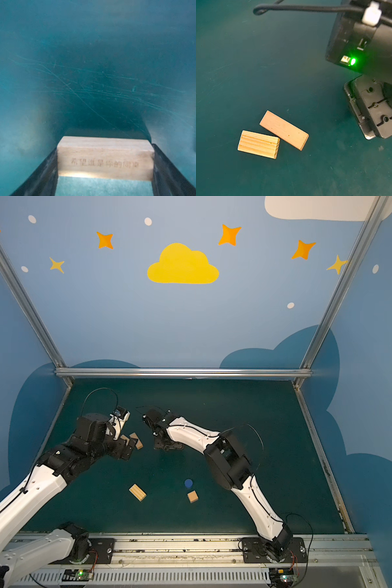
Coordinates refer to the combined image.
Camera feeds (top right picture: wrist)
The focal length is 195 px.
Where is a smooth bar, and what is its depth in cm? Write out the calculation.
Location: (284, 130)
Endpoints: (263, 117), (305, 142)
Size in the image = √((305 − 263)² + (142 − 117)²) = 49 px
Real size ≈ 7.6 cm
Distance from the camera = focal length × real size ÷ size in the image = 195 × 7.6 ÷ 49 = 30.2 cm
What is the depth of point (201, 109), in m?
0.349
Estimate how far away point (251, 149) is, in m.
0.297
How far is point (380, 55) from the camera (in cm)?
12.4
